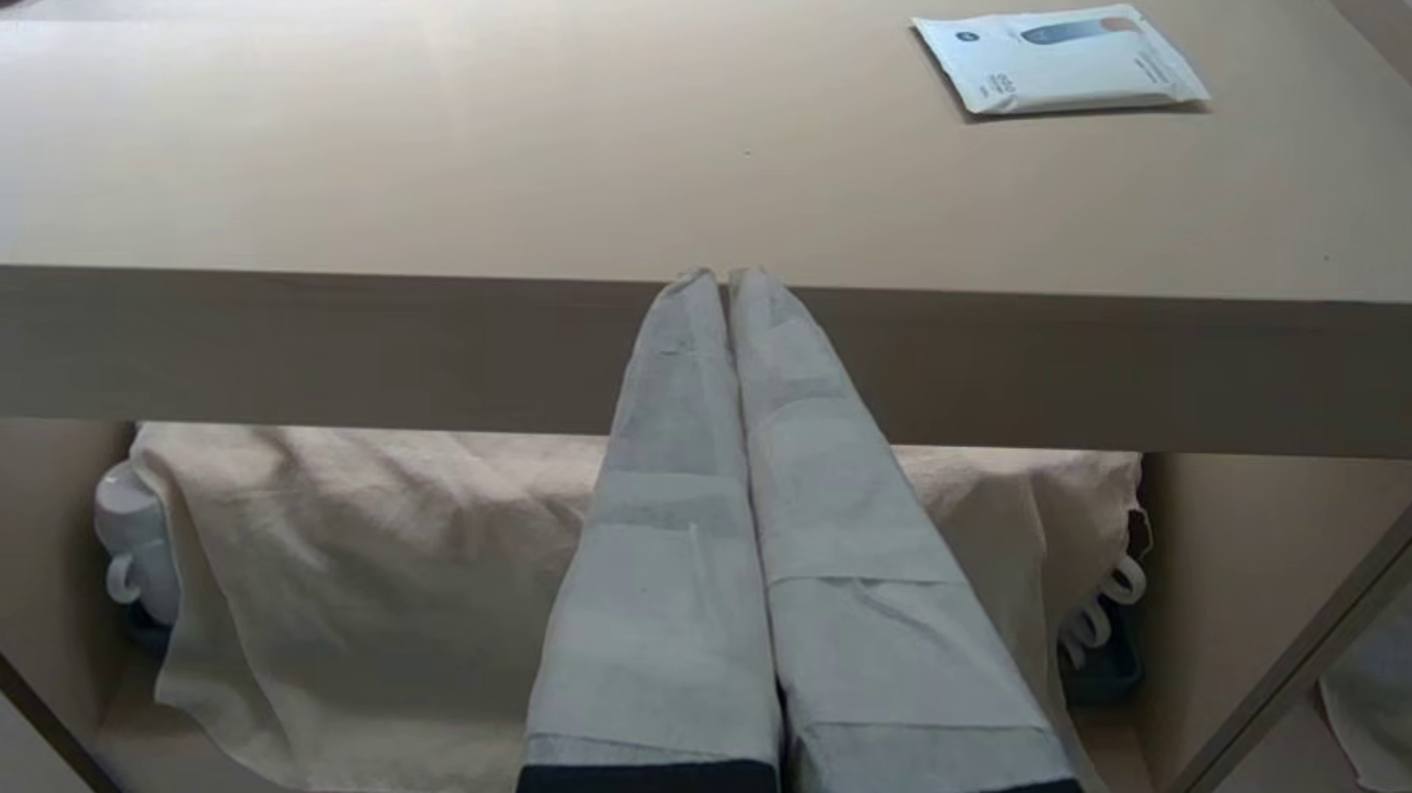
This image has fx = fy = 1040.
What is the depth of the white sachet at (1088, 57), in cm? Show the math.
True span ≈ 12.2 cm
Endpoints: (941, 66), (1180, 53)
Apparent span = √((1180 − 941)² + (66 − 53)²) = 239 px
Distance from the camera = focal length × true span / apparent span = 1040 × 12.2 / 239 = 53.1 cm
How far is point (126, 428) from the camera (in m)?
0.782
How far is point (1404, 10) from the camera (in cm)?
52.8
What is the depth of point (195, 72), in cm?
53.5
